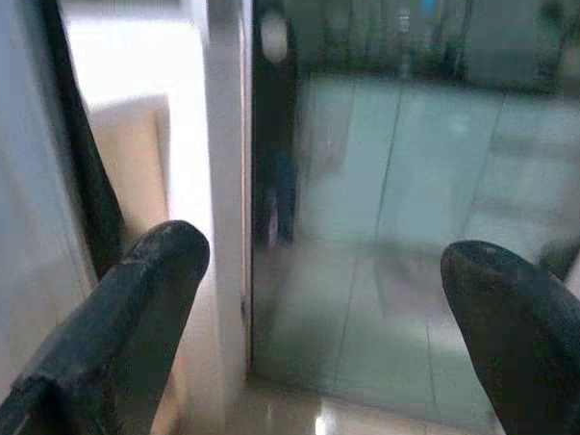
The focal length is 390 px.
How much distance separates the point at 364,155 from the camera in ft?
2.681

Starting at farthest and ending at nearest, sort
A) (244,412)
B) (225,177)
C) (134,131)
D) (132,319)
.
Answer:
(244,412), (225,177), (134,131), (132,319)

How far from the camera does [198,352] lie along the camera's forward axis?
823 mm

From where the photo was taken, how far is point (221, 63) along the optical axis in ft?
1.967

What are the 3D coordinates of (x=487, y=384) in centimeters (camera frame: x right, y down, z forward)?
(4.3, 3.6, 8.4)

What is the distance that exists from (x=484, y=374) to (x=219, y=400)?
913 millimetres

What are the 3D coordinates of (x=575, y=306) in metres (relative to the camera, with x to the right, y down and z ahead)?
(0.050, 0.016, 0.068)

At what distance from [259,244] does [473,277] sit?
821 mm

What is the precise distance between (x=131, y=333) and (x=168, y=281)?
1.5cm

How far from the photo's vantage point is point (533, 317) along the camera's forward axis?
6.9 cm

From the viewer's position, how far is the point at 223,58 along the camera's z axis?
23.72 inches

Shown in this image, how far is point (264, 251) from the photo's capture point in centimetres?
91.8

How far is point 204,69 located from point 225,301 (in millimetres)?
441

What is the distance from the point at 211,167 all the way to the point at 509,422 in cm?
58.5

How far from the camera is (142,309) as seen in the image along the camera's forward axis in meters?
0.068

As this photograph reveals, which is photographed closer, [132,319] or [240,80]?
[132,319]

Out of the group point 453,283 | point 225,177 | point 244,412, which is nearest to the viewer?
point 453,283

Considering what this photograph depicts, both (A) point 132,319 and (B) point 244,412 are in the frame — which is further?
(B) point 244,412

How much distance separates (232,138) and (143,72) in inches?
7.40

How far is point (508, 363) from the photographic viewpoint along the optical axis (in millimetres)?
75

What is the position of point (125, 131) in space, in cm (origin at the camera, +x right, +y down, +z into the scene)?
(-20.7, -10.8, 48.9)

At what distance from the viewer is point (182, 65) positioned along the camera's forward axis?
55.0cm

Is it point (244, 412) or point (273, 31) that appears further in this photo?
point (244, 412)
